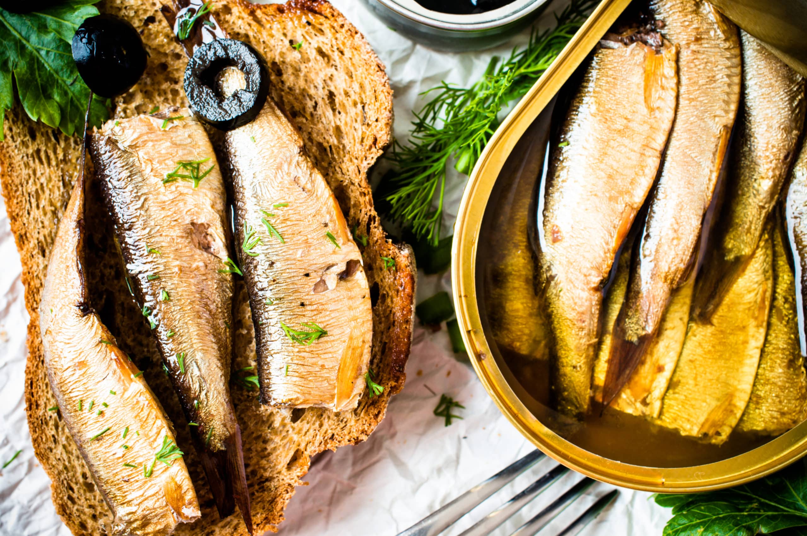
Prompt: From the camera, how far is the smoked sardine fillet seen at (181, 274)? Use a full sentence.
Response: From the viewpoint of this photo, the smoked sardine fillet seen at (181, 274) is 15.1 cm away.

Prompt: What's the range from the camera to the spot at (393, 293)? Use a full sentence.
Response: Measured from the camera, the spot at (393, 293) is 16.9 cm away.

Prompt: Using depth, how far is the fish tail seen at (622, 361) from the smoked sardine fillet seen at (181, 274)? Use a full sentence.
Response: A string stretched from the fish tail seen at (622, 361) to the smoked sardine fillet seen at (181, 274) would measure 9.9 cm.

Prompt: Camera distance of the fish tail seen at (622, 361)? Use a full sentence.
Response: In camera coordinates, the fish tail seen at (622, 361) has a depth of 15.2 cm.

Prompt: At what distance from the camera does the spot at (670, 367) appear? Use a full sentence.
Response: The camera depth at the spot at (670, 367) is 15.3 cm.

